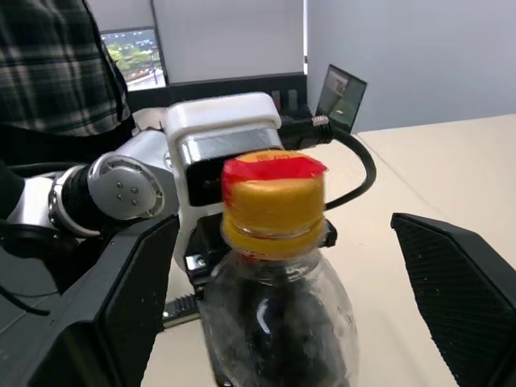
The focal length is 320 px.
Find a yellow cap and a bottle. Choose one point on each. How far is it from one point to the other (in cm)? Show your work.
Yellow cap: pixel (274, 197), depth ≈ 7.1 cm
Bottle: pixel (278, 323), depth ≈ 9.1 cm
Difference across the image ≈ 3.7 cm
Depth difference = 9.1 - 7.1 = 2.0 cm
Distance = √(difference across the image² + depth difference²) = √(3.7² + 2.0²) = 4.2 cm
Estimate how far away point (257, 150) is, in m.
0.113
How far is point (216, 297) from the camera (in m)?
0.103
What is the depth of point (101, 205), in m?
0.242
